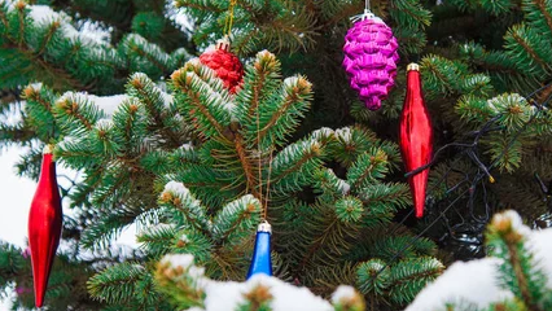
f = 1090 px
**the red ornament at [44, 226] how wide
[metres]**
0.029 metres.

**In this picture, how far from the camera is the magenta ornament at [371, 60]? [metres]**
0.896 metres.

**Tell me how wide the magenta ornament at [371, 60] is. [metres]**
0.045 metres.

